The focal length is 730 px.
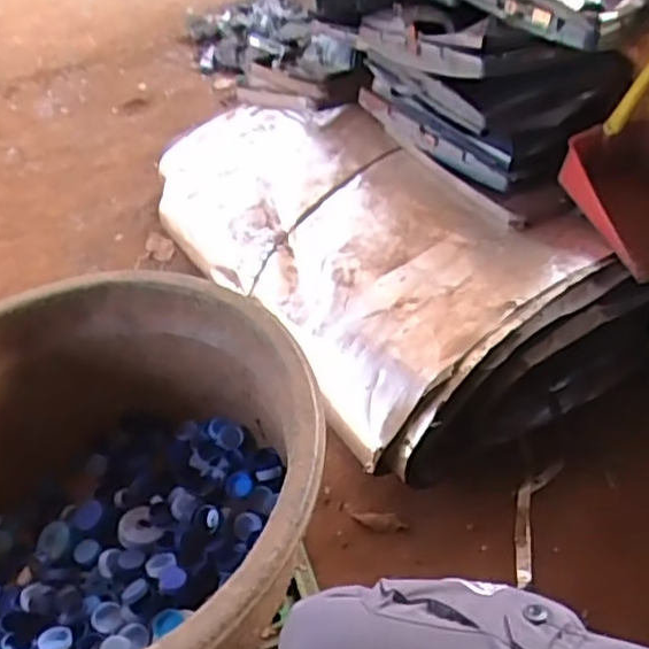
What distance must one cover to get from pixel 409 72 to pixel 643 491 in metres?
0.848

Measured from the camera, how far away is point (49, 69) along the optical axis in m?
2.523

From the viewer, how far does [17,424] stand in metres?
0.957

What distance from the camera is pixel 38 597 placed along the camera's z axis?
0.825m

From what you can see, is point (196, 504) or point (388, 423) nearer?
point (196, 504)

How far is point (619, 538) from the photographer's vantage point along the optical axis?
108.4 centimetres

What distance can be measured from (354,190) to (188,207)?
0.446 meters

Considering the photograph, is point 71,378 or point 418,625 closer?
point 418,625

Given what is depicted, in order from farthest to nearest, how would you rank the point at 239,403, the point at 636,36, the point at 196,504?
the point at 636,36 → the point at 239,403 → the point at 196,504

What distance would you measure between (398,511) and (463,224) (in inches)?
20.18

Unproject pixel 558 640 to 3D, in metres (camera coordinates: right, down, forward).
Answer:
(0.173, 0.233, 0.510)

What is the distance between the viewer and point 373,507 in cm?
118.4

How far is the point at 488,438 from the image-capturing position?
1193 mm

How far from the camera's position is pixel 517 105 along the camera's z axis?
1245 millimetres

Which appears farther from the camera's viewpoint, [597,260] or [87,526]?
[597,260]

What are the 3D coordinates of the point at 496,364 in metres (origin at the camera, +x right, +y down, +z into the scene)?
(0.262, 0.061, 1.086)

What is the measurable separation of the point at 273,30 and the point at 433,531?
6.253ft

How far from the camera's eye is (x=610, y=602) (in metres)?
1.036

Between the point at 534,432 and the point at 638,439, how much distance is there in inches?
6.66

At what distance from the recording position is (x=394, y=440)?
1115 mm

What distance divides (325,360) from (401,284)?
0.187 m

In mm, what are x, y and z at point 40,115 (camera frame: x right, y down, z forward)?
(-855, -629, 2324)

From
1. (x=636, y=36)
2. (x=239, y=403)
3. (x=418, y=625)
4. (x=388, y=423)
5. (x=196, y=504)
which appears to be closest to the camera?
(x=418, y=625)
